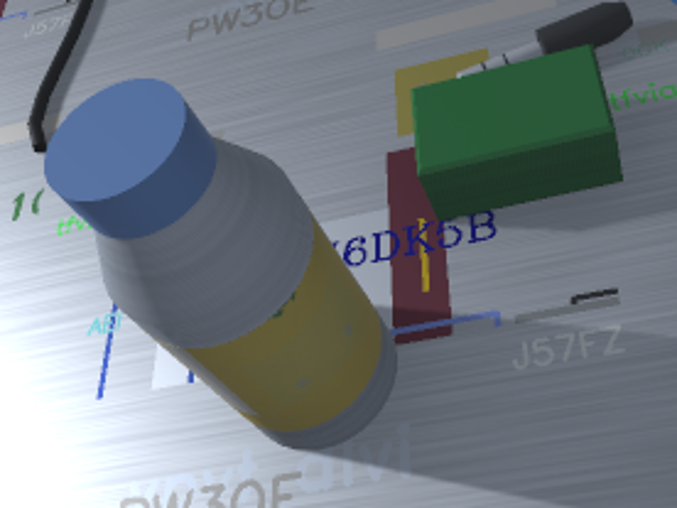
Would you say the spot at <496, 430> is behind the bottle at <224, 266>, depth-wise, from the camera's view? Yes.
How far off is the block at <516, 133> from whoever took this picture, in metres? 0.244 metres.
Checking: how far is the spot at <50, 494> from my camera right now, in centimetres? 26.8 centimetres.
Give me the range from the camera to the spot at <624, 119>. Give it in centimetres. 26.6 centimetres.
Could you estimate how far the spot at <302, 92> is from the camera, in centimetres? 32.3 centimetres.
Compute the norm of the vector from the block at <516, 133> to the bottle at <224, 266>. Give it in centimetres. 10.4 centimetres.
